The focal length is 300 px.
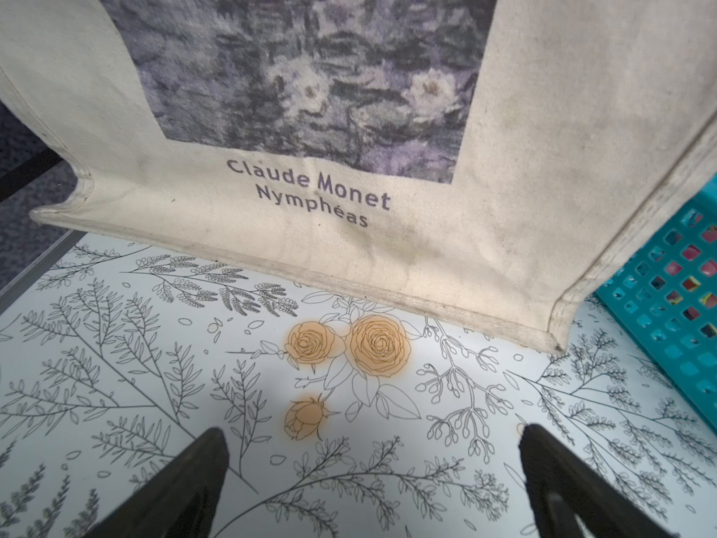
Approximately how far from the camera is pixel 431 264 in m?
0.19

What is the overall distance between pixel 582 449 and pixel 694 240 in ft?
0.41

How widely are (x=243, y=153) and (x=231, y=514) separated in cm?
16.5

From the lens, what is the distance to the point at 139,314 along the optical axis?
0.18m

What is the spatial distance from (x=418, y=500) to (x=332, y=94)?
0.595ft

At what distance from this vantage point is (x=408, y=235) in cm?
18.3

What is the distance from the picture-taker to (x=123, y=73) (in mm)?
154

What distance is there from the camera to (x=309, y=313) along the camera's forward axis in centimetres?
19.2

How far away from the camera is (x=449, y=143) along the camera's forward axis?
14.6 cm

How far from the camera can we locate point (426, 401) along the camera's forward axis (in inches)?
6.56

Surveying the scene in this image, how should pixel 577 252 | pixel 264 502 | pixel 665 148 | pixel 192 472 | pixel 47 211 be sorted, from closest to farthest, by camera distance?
pixel 192 472, pixel 665 148, pixel 264 502, pixel 577 252, pixel 47 211

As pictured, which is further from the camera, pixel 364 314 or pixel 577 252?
pixel 364 314

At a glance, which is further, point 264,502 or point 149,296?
point 149,296

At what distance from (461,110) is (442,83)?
0.047 feet

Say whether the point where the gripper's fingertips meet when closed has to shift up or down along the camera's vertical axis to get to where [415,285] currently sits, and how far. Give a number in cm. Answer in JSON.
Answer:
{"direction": "up", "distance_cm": 3.9}

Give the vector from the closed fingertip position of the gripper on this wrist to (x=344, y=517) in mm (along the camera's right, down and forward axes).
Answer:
(-10, 51, 37)

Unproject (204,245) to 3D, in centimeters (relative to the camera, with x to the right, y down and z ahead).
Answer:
(-10.1, -1.4, 20.3)

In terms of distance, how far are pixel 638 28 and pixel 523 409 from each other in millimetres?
166

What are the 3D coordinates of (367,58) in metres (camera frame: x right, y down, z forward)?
(0.004, -0.085, 0.130)

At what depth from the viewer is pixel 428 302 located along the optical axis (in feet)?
0.65

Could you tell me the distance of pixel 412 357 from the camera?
181 millimetres

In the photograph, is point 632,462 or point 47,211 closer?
point 632,462

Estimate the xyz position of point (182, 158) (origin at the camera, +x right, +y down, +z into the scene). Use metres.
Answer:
(-0.106, -0.062, 0.186)

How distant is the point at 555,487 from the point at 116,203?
0.881 ft

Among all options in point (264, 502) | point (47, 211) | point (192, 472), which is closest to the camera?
point (192, 472)

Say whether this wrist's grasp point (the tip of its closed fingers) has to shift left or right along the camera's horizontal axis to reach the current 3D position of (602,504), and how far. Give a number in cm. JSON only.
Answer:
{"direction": "right", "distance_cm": 4.4}

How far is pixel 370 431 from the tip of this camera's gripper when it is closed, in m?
0.07
